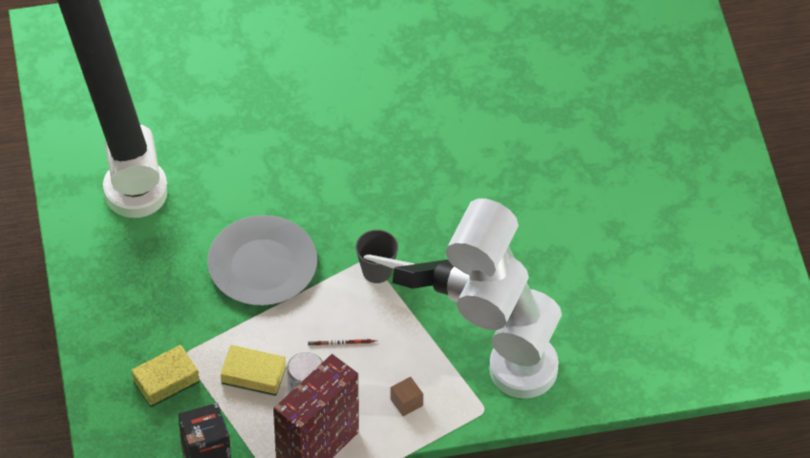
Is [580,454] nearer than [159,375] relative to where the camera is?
No

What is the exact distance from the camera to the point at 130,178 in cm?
538.5

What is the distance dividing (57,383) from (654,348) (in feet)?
4.496

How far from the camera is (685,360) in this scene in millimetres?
5300

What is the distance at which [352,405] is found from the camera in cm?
511.3

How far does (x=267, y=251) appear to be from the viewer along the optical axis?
5426 mm

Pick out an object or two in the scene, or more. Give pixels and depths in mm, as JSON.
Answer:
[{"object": "block", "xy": [406, 396], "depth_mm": 5200}, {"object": "box", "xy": [318, 412], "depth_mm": 5008}]

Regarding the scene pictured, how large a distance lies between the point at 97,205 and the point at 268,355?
479 mm

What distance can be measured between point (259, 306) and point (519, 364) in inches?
19.85

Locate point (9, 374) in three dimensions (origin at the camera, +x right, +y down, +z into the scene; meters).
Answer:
(-0.806, 0.296, 6.062)

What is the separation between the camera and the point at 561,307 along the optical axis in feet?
17.597

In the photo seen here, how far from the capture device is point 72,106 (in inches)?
221.29

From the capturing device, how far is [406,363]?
17.356 feet

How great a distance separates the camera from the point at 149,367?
206.13 inches

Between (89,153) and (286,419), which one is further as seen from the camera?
(89,153)

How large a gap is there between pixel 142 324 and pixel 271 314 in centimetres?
23.2

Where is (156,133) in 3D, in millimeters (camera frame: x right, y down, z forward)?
(-467, -180, 5586)

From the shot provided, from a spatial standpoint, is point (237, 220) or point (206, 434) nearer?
point (206, 434)
